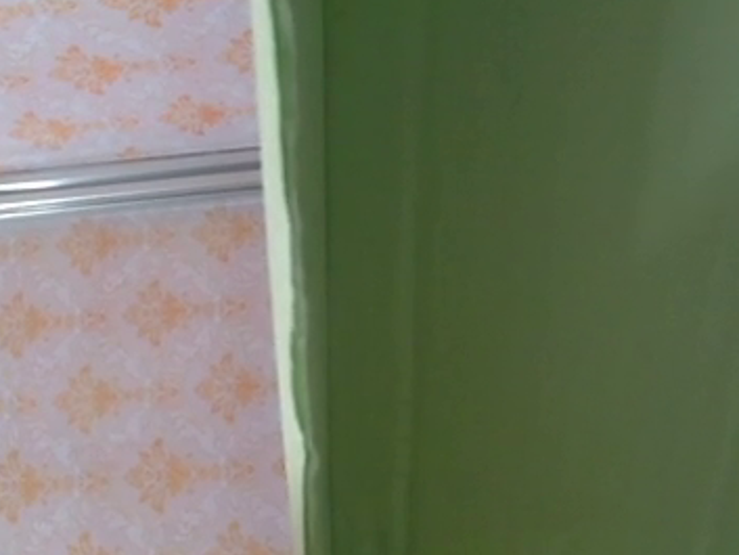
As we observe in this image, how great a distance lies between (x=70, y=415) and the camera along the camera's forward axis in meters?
0.676

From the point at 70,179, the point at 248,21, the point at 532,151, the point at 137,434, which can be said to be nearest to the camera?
the point at 532,151

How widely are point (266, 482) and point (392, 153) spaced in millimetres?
608

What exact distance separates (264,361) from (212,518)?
13.7cm

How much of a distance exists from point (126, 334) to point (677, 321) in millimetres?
661

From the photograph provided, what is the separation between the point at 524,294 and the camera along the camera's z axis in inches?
3.30

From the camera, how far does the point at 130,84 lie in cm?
62.1

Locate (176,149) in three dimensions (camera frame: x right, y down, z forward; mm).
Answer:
(-168, -110, 716)

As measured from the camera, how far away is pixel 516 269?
83 millimetres

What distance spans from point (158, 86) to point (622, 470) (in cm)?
59.4

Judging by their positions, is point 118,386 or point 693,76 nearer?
point 693,76

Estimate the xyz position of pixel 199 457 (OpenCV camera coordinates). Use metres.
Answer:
(-0.141, 0.149, 0.662)

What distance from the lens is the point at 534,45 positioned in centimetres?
7.9

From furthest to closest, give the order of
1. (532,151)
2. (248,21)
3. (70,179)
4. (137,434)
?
(70,179) → (137,434) → (248,21) → (532,151)

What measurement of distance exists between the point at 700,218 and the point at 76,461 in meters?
0.661

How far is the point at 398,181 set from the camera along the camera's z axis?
0.080 meters

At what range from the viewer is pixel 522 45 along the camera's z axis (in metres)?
0.079

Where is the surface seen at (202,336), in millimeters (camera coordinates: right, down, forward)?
(-145, 51, 698)

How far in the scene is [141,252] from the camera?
72.5cm

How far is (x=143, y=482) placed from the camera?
655mm

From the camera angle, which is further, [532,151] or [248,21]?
[248,21]

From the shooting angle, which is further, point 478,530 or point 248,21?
point 248,21

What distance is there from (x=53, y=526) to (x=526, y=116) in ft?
2.180
